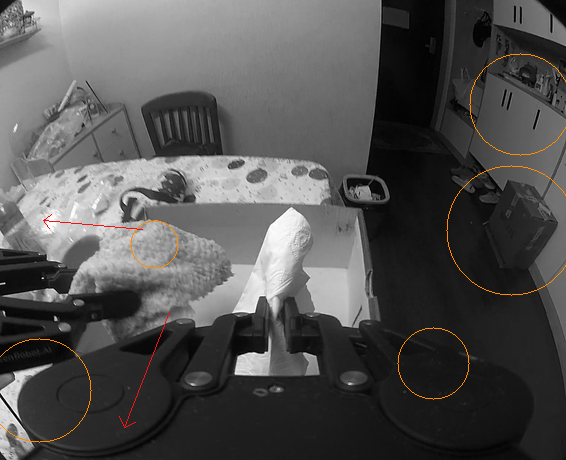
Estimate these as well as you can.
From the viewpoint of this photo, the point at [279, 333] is 131 mm away.
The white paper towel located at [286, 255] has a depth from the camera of 149 mm.
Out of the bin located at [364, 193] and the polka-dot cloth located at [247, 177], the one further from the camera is the bin.
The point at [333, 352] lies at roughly 71 mm from the camera.
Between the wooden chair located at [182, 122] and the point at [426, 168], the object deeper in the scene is the point at [426, 168].
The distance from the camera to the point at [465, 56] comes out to 1593 mm.
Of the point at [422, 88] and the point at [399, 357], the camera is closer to the point at [399, 357].
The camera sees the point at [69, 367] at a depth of 47 mm.
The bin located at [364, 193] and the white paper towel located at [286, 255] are 1205 mm apart.
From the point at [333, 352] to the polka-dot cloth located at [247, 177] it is 494 mm.
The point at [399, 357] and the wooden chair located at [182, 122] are 1383 mm apart.
